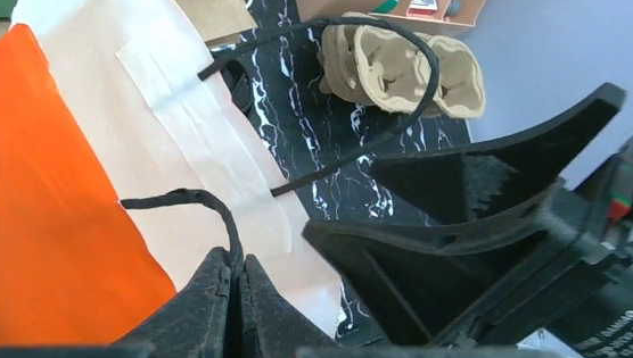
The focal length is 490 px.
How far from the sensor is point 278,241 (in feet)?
0.906

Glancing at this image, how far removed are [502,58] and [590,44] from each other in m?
0.124

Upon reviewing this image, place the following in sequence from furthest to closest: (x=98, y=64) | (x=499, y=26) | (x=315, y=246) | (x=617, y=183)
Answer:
(x=499, y=26), (x=98, y=64), (x=315, y=246), (x=617, y=183)

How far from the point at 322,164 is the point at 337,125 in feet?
0.206

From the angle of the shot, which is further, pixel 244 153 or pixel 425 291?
pixel 244 153

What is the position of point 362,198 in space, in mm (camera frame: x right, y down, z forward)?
(58, 26, 667)

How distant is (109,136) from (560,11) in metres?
0.711

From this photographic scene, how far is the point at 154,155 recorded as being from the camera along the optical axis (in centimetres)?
27.8

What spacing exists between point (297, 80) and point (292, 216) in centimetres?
38.9

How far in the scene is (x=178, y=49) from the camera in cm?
26.6

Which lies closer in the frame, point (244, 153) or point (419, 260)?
point (419, 260)

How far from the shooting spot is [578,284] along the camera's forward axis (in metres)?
0.175

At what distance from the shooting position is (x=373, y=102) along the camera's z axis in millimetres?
565

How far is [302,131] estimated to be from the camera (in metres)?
0.625

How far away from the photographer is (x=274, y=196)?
274 mm

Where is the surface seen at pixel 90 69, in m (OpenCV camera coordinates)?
(-0.129, -0.063, 0.268)

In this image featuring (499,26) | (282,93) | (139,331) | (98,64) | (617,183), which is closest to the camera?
(139,331)

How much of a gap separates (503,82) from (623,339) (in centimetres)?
70.8

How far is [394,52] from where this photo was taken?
61.6 cm

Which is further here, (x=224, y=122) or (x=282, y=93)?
(x=282, y=93)

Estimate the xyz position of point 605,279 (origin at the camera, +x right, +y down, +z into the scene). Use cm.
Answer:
(9.2, 3.3, 17.2)

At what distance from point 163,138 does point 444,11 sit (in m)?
0.625

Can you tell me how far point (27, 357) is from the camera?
3.1 centimetres
